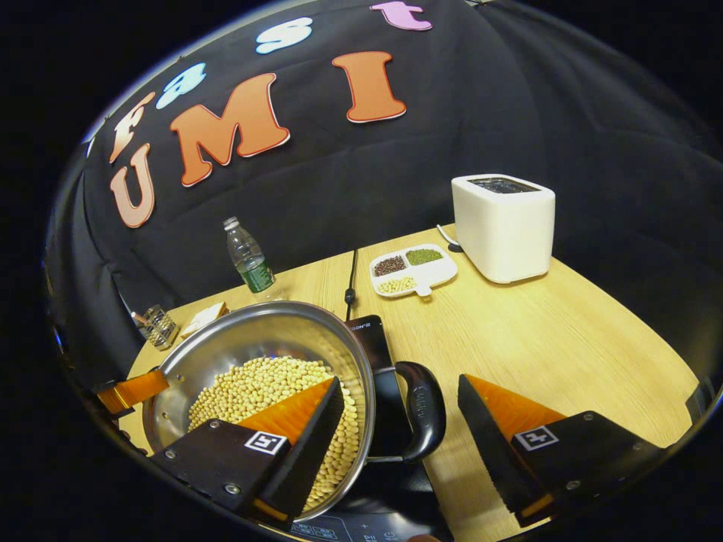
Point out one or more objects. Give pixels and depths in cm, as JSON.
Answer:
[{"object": "induction cooktop", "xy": [373, 339], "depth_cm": 26.9}]

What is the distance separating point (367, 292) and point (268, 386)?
26.2 centimetres

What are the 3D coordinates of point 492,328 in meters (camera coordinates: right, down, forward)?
(0.169, 0.086, 0.271)

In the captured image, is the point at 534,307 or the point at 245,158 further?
the point at 245,158

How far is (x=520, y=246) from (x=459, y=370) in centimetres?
20.6

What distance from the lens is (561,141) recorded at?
0.455 m

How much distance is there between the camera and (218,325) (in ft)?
0.934

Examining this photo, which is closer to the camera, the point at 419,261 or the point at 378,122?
the point at 419,261

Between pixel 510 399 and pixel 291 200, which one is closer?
pixel 510 399

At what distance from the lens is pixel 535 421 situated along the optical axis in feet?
0.203

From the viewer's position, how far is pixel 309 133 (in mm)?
517

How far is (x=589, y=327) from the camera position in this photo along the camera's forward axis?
19.6cm

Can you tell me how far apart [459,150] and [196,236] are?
32.60 inches

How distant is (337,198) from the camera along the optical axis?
0.617 meters

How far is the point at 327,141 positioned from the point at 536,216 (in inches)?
20.62

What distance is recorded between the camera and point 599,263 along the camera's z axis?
528mm

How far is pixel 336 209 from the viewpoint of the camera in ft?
2.080

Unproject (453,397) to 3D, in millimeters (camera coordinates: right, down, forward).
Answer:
(92, 152, 208)
